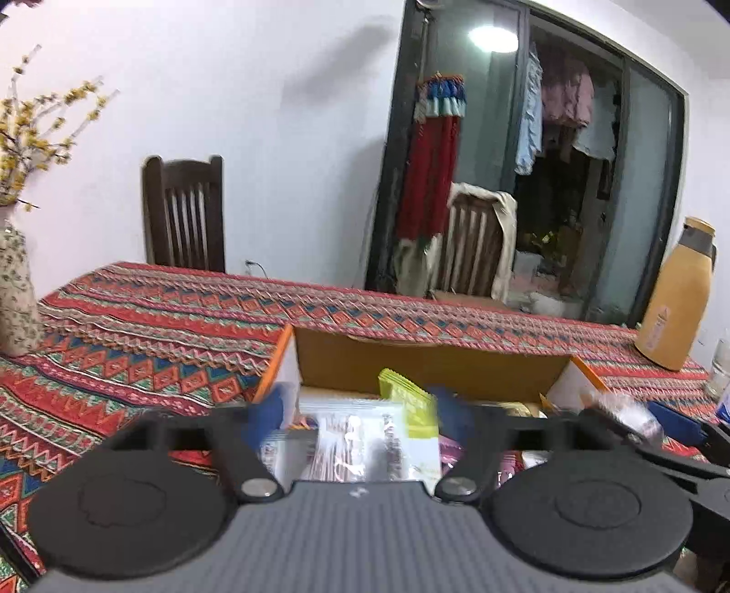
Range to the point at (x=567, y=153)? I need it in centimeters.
The depth is 260.4 cm.
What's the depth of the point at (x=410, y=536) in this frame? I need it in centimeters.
Maybe 4.7 cm.
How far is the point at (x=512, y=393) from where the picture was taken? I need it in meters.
Looks like 0.358 m.
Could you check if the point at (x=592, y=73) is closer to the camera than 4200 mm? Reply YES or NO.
YES.
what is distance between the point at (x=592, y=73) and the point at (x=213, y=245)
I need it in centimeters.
About 311.7 cm, straight-line.
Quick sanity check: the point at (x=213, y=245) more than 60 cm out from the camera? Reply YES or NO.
YES.
